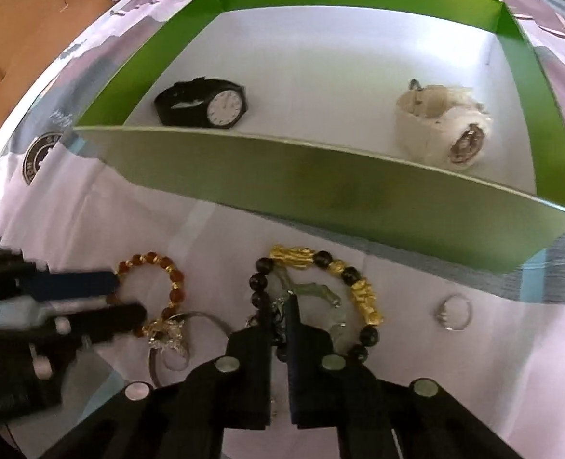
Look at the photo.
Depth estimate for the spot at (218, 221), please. roughly 182 mm
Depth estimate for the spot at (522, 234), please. roughly 93 mm
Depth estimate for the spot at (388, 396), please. roughly 70 mm
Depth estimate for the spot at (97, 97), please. roughly 162 mm
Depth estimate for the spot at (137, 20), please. roughly 420 mm
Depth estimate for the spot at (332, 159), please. roughly 103 mm
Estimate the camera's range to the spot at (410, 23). roughly 195 mm
